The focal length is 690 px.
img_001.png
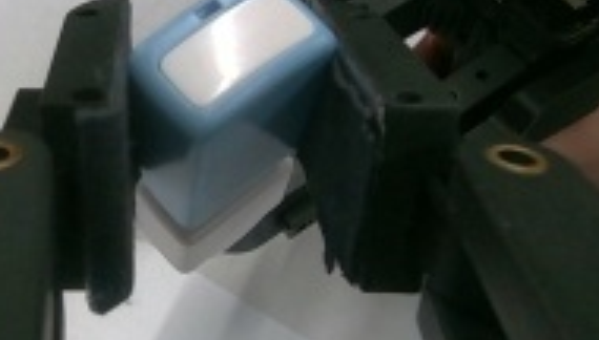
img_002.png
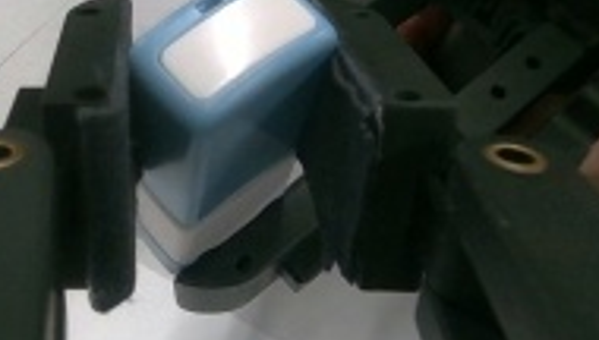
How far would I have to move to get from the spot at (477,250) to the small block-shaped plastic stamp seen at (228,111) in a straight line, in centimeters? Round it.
3
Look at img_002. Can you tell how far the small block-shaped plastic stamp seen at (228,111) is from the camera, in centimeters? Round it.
9
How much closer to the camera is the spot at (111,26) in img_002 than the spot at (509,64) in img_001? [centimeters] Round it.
9
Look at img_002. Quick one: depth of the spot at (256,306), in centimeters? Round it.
22
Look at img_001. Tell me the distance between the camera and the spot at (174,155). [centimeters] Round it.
9
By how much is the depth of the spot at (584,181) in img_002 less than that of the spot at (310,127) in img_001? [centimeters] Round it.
3
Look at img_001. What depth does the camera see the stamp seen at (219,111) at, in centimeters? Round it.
9
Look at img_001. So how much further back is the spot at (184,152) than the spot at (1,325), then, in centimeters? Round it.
4
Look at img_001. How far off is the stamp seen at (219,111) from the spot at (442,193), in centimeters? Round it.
3
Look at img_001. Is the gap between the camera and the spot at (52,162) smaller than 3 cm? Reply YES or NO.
NO
